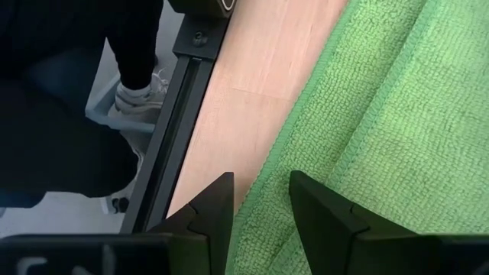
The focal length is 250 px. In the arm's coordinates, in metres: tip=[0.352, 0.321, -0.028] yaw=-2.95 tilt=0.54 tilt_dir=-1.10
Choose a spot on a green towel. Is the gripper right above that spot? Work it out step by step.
Green towel: at (409, 165)
Going straight down, the gripper lands at: (266, 181)
Error right in the picture ≈ 0.058 m
Error up in the picture ≈ 0.007 m
Picture right, in the arm's axes = (cos(yaw), sin(yaw)) = (cos(-2.95), sin(-2.95)) = (-0.982, -0.190)
Picture up, in the arm's axes = (-sin(yaw), cos(yaw)) = (0.190, -0.982)
Move = error right × picture right + error up × picture up = 0.058 × (-0.982, -0.190) + 0.007 × (0.190, -0.982) = (-0.056, -0.018) m
Goal = tip + move = (0.352, 0.321) + (-0.056, -0.018) = (0.296, 0.303) m
Length of the move = √((-0.056)² + (-0.018)²) = 0.059 m
Lined up (within 0.02 m)? 0.059 ≥ 0.02, so no
